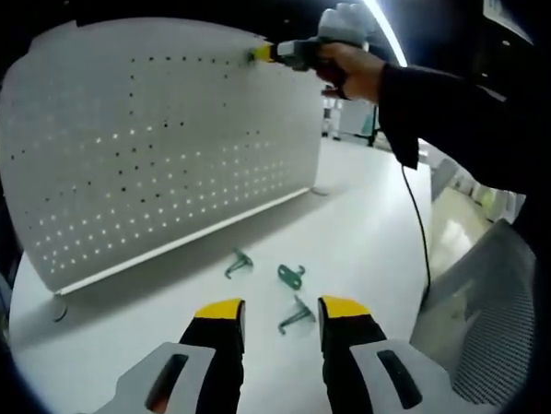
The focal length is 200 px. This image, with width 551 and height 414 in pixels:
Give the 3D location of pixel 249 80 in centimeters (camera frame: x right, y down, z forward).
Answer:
(-4.8, -22.7, 29.9)

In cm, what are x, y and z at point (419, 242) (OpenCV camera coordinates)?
(32.6, 8.2, 35.1)

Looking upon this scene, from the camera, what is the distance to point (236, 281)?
0.854ft

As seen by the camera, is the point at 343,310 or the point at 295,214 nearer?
the point at 343,310

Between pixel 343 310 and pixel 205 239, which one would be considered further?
pixel 205 239

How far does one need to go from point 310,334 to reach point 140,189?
0.297 meters

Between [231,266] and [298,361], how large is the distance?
0.169 m

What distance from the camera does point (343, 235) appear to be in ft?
1.234

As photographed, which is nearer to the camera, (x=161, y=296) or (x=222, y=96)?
(x=161, y=296)

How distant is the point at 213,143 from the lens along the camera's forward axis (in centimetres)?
30.2

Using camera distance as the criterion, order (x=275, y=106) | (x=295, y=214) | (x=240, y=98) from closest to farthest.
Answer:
(x=240, y=98), (x=275, y=106), (x=295, y=214)

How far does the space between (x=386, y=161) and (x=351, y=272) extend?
1.153 meters

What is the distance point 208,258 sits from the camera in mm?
296

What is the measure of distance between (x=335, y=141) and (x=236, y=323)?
1879mm

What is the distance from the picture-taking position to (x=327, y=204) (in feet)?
1.649

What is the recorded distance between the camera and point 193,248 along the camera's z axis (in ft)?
1.029

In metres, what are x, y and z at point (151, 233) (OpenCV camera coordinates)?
(-0.202, 0.043, 0.271)

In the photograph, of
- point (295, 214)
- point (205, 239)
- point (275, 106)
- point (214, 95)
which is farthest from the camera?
point (295, 214)

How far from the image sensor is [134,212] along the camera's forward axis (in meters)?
0.239

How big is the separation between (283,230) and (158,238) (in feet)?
0.768

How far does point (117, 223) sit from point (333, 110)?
4292 millimetres

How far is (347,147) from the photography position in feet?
4.865

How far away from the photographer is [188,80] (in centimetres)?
22.5
